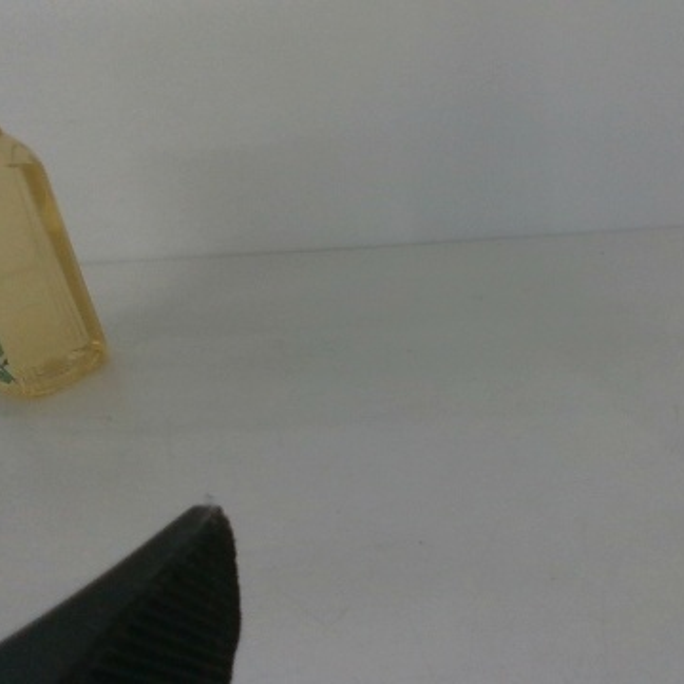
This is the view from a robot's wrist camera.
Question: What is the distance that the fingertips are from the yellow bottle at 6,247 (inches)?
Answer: 16.6 inches

